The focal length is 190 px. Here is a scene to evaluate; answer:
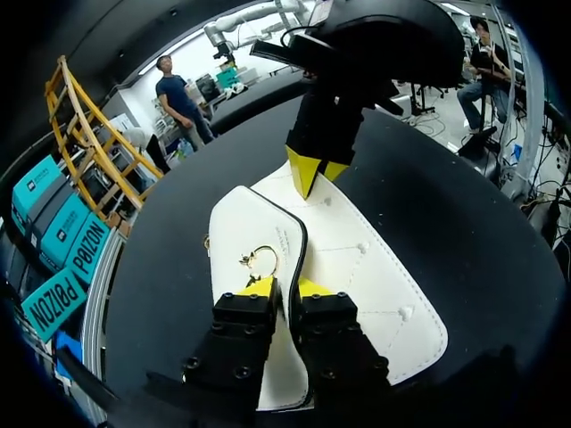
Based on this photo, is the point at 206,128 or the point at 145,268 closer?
the point at 145,268

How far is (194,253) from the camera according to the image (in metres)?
0.244

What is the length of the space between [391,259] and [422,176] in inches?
5.29

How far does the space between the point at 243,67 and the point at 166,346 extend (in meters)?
4.739

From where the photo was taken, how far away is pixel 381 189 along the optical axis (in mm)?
188

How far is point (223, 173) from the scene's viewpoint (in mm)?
375

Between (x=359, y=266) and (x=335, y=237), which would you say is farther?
(x=335, y=237)

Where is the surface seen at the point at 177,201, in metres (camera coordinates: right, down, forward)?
(-0.252, -0.028, 0.395)

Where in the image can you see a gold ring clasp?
[260,258]

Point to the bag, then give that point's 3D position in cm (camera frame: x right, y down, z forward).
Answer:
(357, 267), at (4.6, 3.5, 11.2)

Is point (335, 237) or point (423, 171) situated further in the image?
point (423, 171)

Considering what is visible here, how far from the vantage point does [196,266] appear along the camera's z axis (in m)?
0.225

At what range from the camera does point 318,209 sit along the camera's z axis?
154 millimetres

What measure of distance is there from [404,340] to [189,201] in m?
0.404

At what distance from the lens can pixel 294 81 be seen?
2.763 feet

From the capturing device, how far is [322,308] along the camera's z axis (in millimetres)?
75

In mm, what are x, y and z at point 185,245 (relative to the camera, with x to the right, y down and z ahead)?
(-158, 52, 266)

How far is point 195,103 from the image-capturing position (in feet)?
6.285

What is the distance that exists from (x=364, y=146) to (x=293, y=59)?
0.193 meters
